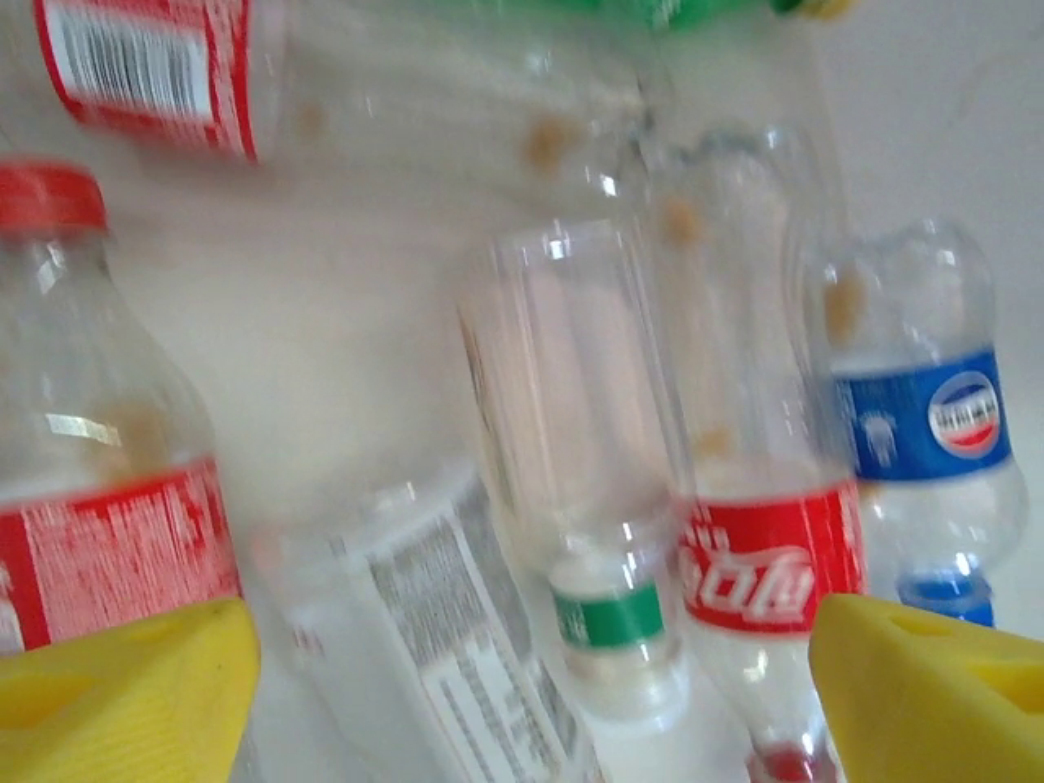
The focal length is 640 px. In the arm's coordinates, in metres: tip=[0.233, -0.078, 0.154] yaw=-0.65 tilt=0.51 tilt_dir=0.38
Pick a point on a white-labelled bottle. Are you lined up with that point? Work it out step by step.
White-labelled bottle: pixel (441, 637)
Where the gripper would land: (451, 521)
Error right in the picture ~ -0.003 m
Error up in the picture ~ -0.029 m
Picture right, in the arm's axes = (cos(yaw), sin(yaw)) = (cos(-0.65), sin(-0.65)) = (0.796, -0.605)
Picture up, in the arm's axes = (-sin(yaw), cos(yaw)) = (0.605, 0.796)
Move = error right * picture right + error up * picture up = -0.003 * (0.796, -0.605) + (-0.029) * (0.605, 0.796) = (-0.020, -0.021) m
Goal = tip + move = (0.233, -0.078) + (-0.020, -0.021) = (0.213, -0.099) m
Length of the move = sqrt((-0.020)**2 + (-0.021)**2) = 0.029 m
Lined up (within 0.02 m)? 0.029 >= 0.02, so no
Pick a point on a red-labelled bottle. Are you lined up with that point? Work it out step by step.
Red-labelled bottle: pixel (767, 563)
Where the gripper would land: (451, 521)
Error right in the picture ~ 0.103 m
Error up in the picture ~ -0.023 m
Picture right, in the arm's axes = (cos(yaw), sin(yaw)) = (cos(-0.65), sin(-0.65)) = (0.796, -0.605)
Picture up, in the arm's axes = (-sin(yaw), cos(yaw)) = (0.605, 0.796)
Move = error right * picture right + error up * picture up = 0.103 * (0.796, -0.605) + (-0.023) * (0.605, 0.796) = (0.068, -0.081) m
Goal = tip + move = (0.233, -0.078) + (0.068, -0.081) = (0.301, -0.159) m
Length of the move = sqrt(0.068**2 + (-0.081)**2) = 0.106 m
Lined up (within 0.02 m)? 0.106 >= 0.02, so no
